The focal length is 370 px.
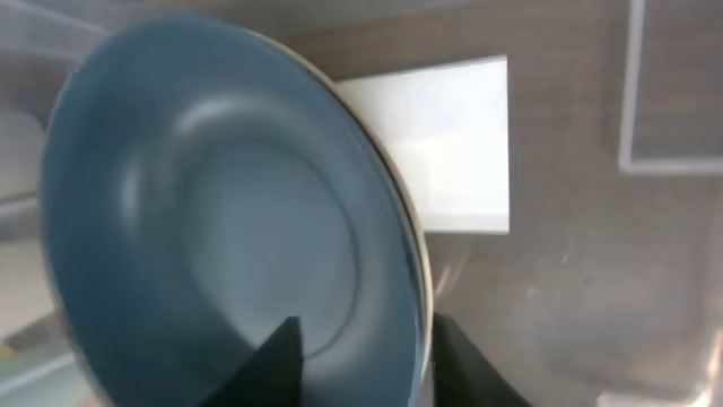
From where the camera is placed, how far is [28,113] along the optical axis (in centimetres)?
26.3

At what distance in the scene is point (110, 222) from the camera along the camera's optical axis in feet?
0.662

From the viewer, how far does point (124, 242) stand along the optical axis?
0.676 ft

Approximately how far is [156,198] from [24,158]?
0.137 m

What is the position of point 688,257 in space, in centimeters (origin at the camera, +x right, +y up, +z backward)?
(12.6, -2.1, -13.8)

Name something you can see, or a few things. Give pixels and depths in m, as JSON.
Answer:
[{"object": "blue bowl", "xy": [226, 226], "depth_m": 0.208}, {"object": "white label", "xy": [440, 147], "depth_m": 0.161}]

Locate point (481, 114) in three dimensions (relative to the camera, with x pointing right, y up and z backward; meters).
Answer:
(0.051, 0.036, -0.152)

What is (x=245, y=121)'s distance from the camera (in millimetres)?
182

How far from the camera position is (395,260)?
0.166 m

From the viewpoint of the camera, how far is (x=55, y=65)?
24.3cm

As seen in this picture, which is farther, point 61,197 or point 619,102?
point 61,197

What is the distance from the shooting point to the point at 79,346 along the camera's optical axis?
186 millimetres

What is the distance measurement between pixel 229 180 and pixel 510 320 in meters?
0.159

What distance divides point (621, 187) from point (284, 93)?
0.143 metres

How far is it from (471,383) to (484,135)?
113 mm

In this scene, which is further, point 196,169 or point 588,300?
point 196,169

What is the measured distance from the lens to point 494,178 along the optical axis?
0.156m

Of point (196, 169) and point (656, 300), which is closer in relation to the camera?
point (656, 300)
